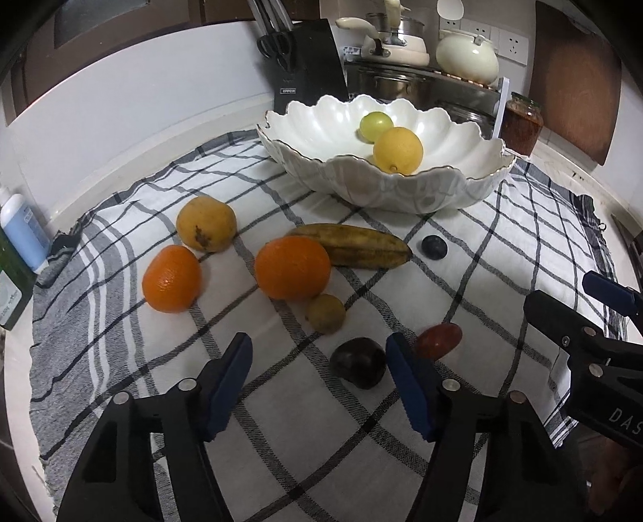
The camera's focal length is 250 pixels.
Input: If the camera may only move in a straight line, which of the yellow fruit near (206, 223) or the green fruit near (376, 125) is the shorter trip to bump?
Output: the yellow fruit
Input: Suppose a pointer is wrongly resting on the yellow fruit near (206, 223) instead of the dark blue berry. To fix it, should it slide left or right in the picture?
Output: right
Input: Someone sees this photo directly on a screen. Which half, right or left, should they look at to find the dark blue berry?
Output: right
Input: Suppose the yellow fruit near (206, 223) is pushed on its right side, camera view. Does it slide toward the spotted banana?
Output: no
Input: Does `assert z(the spotted banana) >= z(the green fruit near (376, 125))` pass, with z the distance along the camera's optical axis?
Output: no
Input: If the red fruit near (440, 339) were slid sideways to the nearer side edge of the photo, which edge would it reach, right or left?
Output: right
